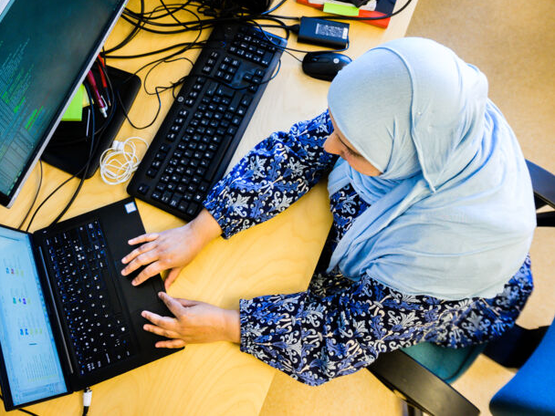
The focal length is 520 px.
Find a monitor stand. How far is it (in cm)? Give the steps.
Position in the image: (76, 131)
Edge pixels: (58, 168), (138, 77)
Span in pixels = √((138 - 58)² + (168 - 77)²) = 121 px
Actual span ≈ 25.1 cm
Distance = focal length · actual span / span in pixels = 520 · 25.1 / 121 = 107.9 cm
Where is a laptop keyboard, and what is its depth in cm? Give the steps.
Position in the image: (89, 298)
Edge pixels: (71, 229), (106, 364)
Span in pixels = √((106 - 71)² + (364 - 229)²) = 139 px
Actual span ≈ 25.8 cm
Distance = focal length · actual span / span in pixels = 520 · 25.8 / 139 = 96.5 cm
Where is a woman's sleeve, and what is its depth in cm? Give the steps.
Position in the image: (333, 327)
Edge pixels: (240, 340), (437, 315)
Span in pixels = √((437 - 240)² + (340 - 315)²) = 199 px
Actual span ≈ 34.9 cm
Distance = focal length · actual span / span in pixels = 520 · 34.9 / 199 = 91.2 cm
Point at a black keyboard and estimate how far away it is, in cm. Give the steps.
Position in the image: (206, 119)
Edge pixels: (157, 206), (257, 29)
Span in pixels = √((257 - 157)² + (206 - 29)²) = 203 px
Actual span ≈ 42.2 cm
Distance = focal length · actual span / span in pixels = 520 · 42.2 / 203 = 108.1 cm
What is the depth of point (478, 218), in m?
0.83
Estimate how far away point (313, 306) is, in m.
0.94
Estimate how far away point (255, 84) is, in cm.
110.3
